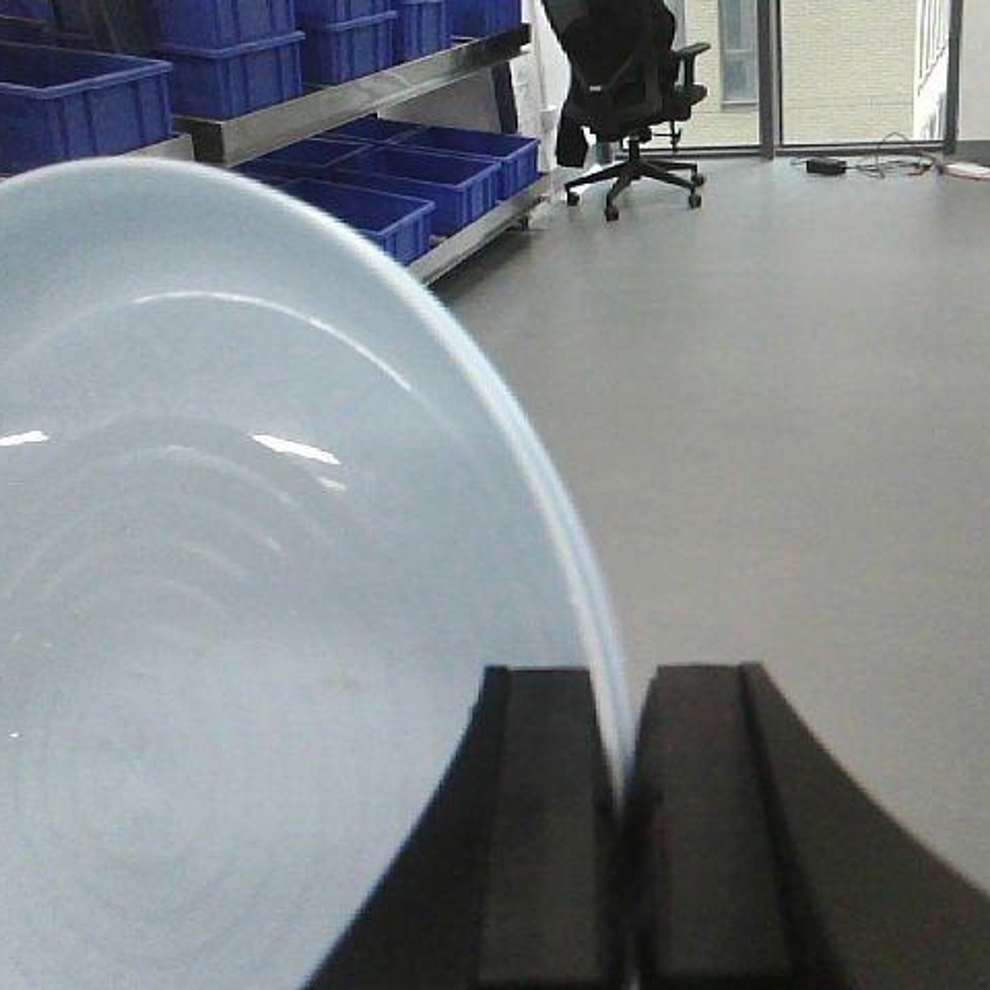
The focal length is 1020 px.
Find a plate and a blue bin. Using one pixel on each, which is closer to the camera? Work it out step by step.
Plate: pixel (262, 510), depth ~ 19.2 cm
Blue bin: pixel (456, 184), depth ~ 332.5 cm
Comparison: 19.2 < 332.5
Closer: plate
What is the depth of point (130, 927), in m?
0.182
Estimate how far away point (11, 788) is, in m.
0.175
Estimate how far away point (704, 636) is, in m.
1.717
